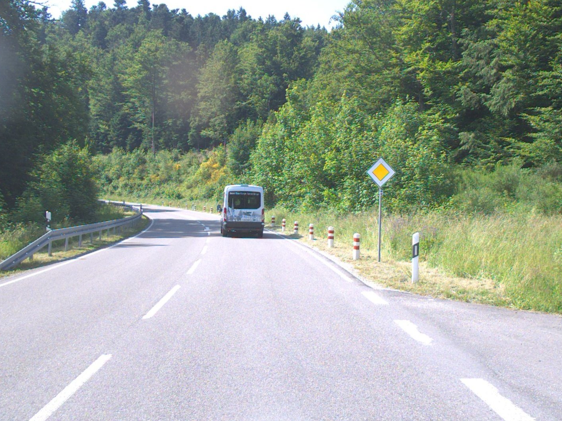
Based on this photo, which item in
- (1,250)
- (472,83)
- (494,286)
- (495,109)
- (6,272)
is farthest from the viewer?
(472,83)

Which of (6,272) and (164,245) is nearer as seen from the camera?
(6,272)

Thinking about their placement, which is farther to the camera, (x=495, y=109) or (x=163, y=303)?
(x=495, y=109)

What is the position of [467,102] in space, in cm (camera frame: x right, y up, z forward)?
(1178, 653, 3998)

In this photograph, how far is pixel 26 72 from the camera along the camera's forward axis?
47063mm

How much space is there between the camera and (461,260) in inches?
569

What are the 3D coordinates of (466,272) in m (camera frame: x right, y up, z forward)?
(4.14, -1.32, 14.10)

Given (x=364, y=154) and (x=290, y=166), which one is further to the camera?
(x=290, y=166)

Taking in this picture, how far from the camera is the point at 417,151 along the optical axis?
111 feet

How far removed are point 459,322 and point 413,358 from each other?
240cm

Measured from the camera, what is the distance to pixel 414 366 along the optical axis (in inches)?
244

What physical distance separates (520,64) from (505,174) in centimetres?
1438

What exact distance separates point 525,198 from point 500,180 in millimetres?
1835

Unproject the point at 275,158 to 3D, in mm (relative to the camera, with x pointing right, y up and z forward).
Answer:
(-532, 4372, 56798)

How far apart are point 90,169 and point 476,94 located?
35.4 m

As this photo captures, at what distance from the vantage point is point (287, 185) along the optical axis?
50414 mm

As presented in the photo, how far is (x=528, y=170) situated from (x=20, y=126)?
36105mm

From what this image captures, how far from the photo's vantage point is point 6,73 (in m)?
44.8

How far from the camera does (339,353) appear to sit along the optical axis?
6.83m

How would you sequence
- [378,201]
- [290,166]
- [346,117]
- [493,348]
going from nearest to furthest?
[493,348], [378,201], [346,117], [290,166]

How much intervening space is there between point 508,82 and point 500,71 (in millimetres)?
1489

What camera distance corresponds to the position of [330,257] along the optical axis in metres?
18.9

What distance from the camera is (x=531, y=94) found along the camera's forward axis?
3686 cm
